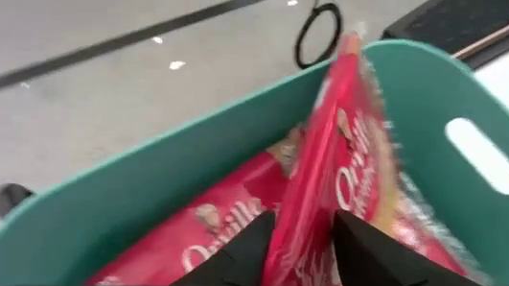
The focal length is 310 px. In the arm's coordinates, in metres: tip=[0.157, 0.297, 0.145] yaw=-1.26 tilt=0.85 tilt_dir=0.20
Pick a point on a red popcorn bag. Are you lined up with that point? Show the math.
Red popcorn bag: at (338, 163)
Spot straight below the gripper: (307, 229)
Offset right in the image ≈ 0.010 m
Offset up in the image ≈ 0.022 m
Image right, in the arm's axes = (cos(yaw), sin(yaw)) = (cos(-1.26), sin(-1.26)) = (0.306, -0.952)
Image up, in the arm's axes = (-sin(yaw), cos(yaw)) = (0.952, 0.306)
Move = offset right × image right + offset up × image up = 0.010 × (0.306, -0.952) + 0.022 × (0.952, 0.306) = (0.024, -0.003) m
Goal = tip + move = (0.157, 0.297) + (0.024, -0.003) = (0.181, 0.294) m
Length of the move = √(0.024² + (-0.003)²) = 0.024 m
Lined up (within 0.02 m)? 0.024 ≥ 0.02, so no
